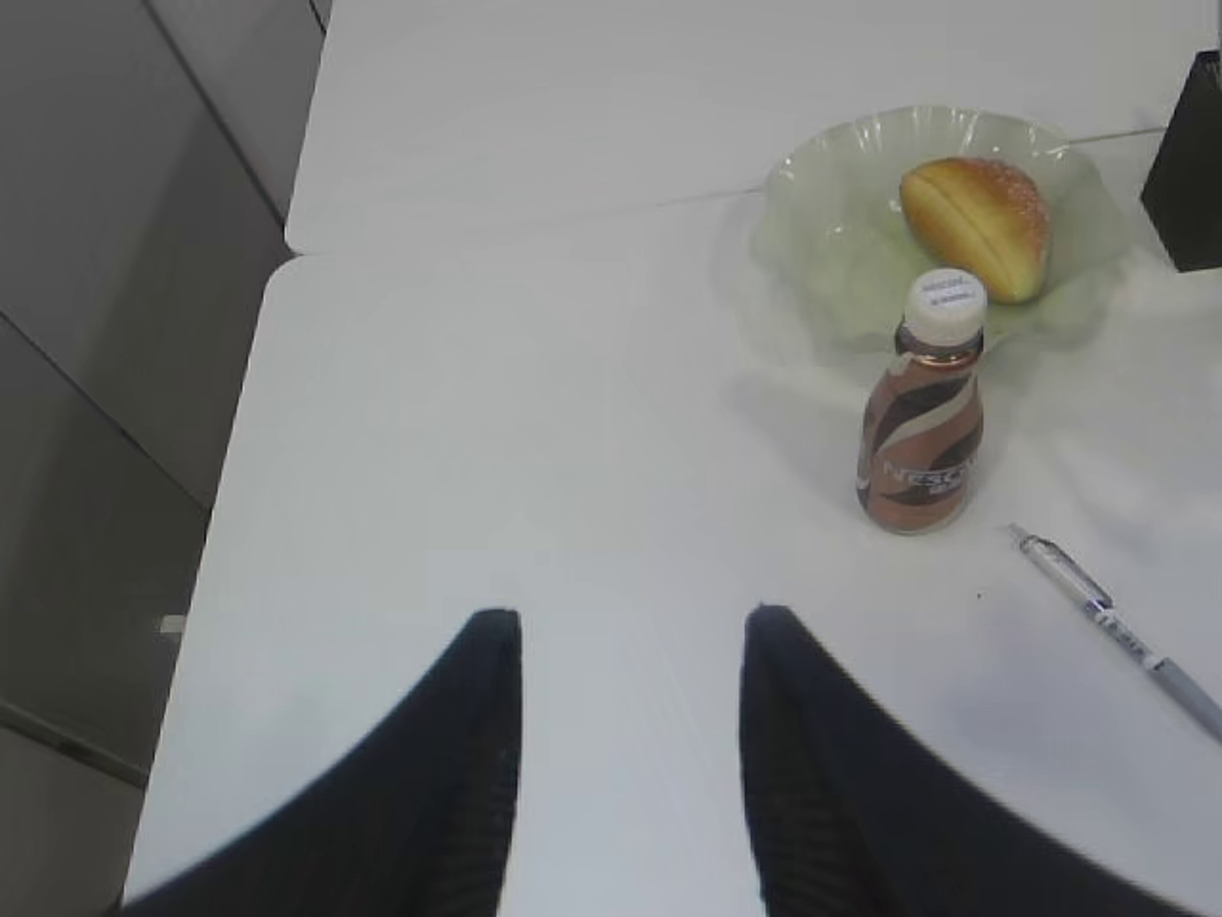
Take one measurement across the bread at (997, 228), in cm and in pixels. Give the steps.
Actual size ≈ 10.1 cm
Edges: (917, 168), (1045, 264)
Apparent size = √((1045 − 917)² + (264 − 168)²) = 160 px
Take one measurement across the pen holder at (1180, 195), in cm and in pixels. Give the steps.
Actual size ≈ 10.3 cm
Edges: (1181, 96), (1181, 270)
Apparent size = 270 − 96 = 174 px
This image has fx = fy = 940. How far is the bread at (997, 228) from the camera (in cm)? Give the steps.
Distance from the camera = focal length × actual size ÷ apparent size = 940 × 10.1 ÷ 160 = 59.3 cm
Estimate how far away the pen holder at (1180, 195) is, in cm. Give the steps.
Distance from the camera = focal length × actual size ÷ apparent size = 940 × 10.3 ÷ 174 = 55.6 cm
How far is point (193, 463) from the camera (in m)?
1.36
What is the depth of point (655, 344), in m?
0.62
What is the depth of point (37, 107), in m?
1.02
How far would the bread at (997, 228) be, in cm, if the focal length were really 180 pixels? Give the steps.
Distance from the camera = focal length × actual size ÷ apparent size = 180 × 10.1 ÷ 160 = 11.4 cm
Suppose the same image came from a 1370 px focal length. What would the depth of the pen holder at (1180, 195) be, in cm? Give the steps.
Distance from the camera = focal length × actual size ÷ apparent size = 1370 × 10.3 ÷ 174 = 81.1 cm
